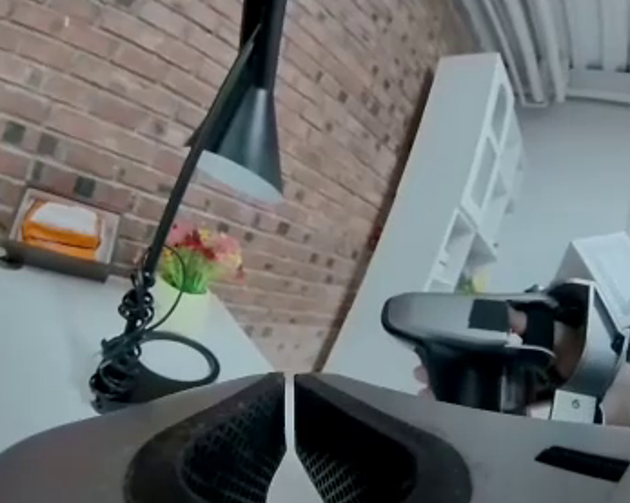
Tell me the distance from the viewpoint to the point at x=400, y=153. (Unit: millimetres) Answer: 1100 millimetres.
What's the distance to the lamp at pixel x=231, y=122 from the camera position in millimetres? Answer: 264 millimetres.
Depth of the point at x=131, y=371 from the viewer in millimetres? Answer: 233 millimetres.
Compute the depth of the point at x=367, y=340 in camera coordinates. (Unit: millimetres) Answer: 996 millimetres.
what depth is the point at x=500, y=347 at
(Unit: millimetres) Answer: 130 millimetres.
